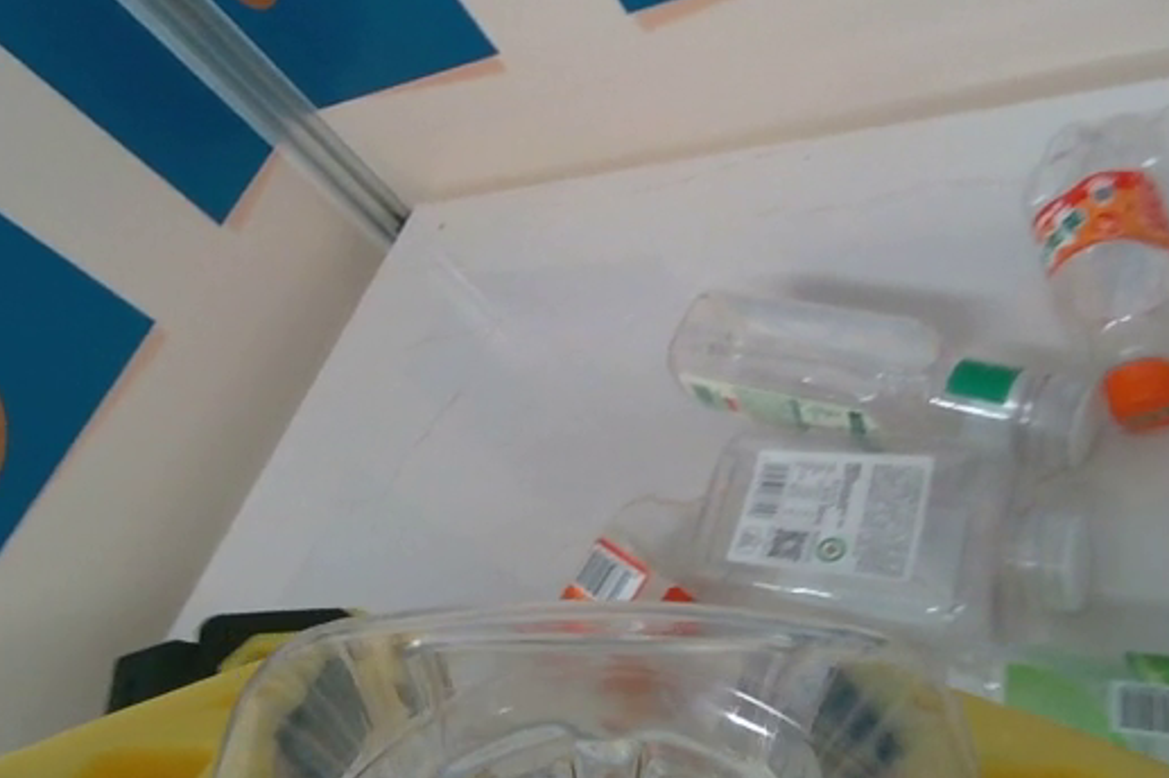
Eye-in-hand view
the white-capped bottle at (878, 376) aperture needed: 0.063 metres.
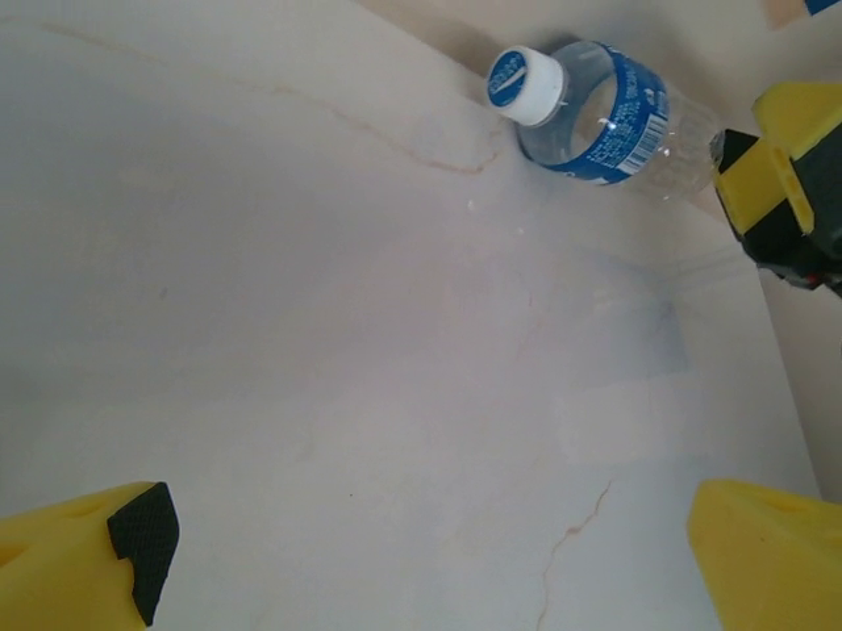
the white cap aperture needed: 0.036 metres.
